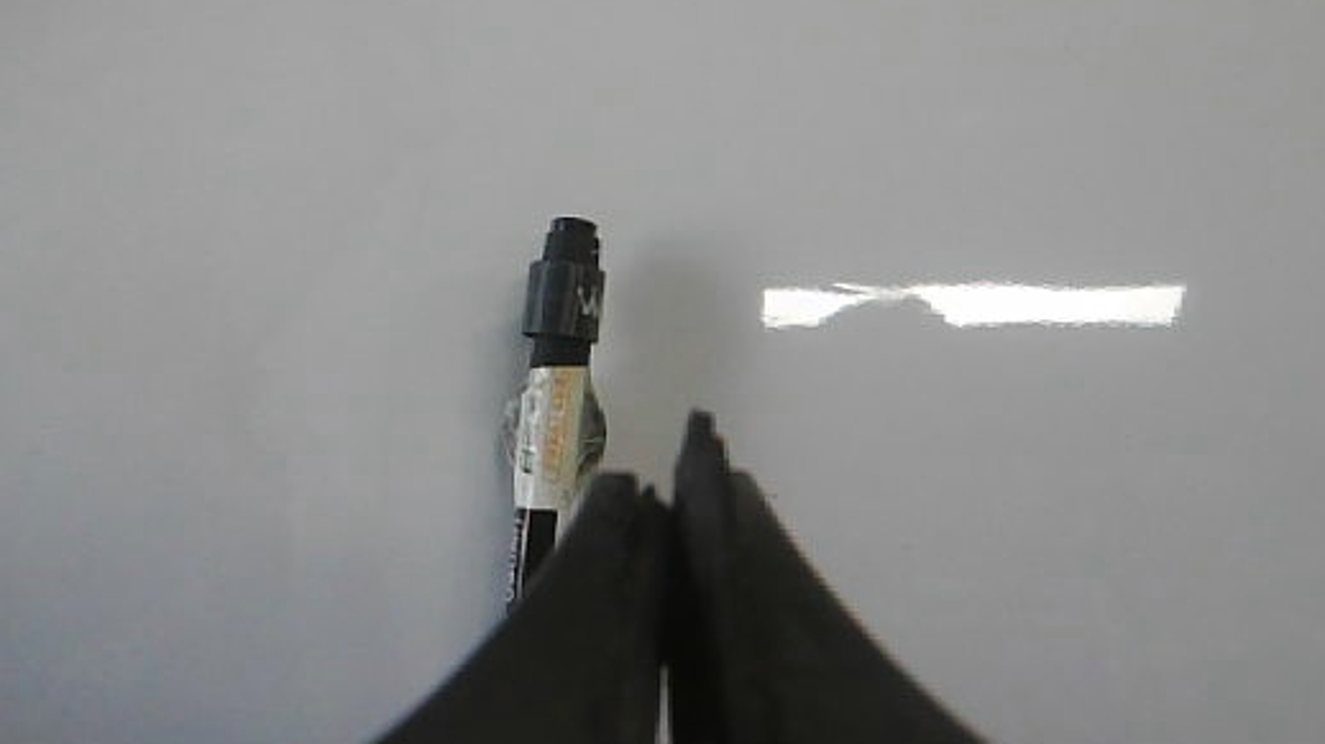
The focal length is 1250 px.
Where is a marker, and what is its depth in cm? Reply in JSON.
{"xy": [558, 415], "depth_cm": 33.7}
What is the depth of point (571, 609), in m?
0.095
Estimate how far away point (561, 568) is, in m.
0.102
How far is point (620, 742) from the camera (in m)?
0.076
